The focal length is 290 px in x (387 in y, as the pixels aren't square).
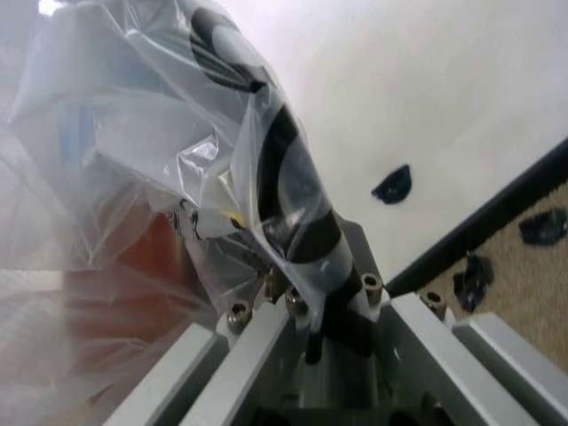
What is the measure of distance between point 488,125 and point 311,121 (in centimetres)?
25.4

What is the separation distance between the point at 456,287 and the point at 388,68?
31.6 centimetres

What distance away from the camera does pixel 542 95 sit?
38.3cm

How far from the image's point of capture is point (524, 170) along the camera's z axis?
1.428 feet

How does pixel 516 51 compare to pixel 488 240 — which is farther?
pixel 488 240

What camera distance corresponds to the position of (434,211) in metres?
0.487

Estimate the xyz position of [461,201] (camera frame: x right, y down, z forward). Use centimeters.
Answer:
(29.6, -1.7, 47.2)

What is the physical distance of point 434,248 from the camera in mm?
521

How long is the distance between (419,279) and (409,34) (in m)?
0.339

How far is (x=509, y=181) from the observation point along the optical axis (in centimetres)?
44.5

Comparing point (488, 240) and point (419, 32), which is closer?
point (419, 32)

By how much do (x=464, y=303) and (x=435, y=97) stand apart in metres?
0.266

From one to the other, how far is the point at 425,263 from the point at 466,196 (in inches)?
4.63

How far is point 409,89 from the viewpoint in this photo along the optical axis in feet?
1.318

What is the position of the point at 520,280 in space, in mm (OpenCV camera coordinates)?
(357, 74, 427)

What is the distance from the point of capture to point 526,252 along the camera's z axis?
43.4 centimetres

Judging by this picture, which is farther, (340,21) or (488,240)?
(488,240)

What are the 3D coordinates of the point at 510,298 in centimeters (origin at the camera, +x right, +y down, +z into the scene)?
(34.4, 9.5, 42.9)

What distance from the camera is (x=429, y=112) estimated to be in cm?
41.3

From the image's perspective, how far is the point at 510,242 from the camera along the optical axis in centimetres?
46.0

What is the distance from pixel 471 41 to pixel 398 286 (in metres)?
0.339
